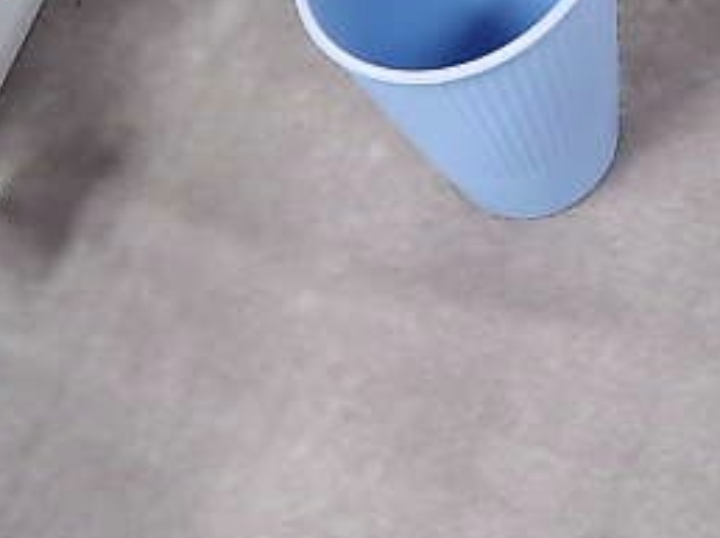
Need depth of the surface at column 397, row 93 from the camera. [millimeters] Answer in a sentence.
From the viewpoint of this photo, the surface at column 397, row 93 is 326 millimeters away.
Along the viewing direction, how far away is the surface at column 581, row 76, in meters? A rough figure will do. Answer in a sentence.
The depth of the surface at column 581, row 76 is 0.34 meters.
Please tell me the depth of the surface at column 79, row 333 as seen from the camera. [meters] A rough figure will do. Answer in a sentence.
The depth of the surface at column 79, row 333 is 0.45 meters.
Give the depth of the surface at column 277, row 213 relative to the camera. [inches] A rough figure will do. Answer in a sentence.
The camera sees the surface at column 277, row 213 at a depth of 17 inches.
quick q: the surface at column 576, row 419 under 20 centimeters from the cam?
No.
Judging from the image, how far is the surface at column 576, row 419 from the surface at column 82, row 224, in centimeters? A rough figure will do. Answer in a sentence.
In the real scene, the surface at column 576, row 419 and the surface at column 82, row 224 are separated by 20 centimeters, point to point.
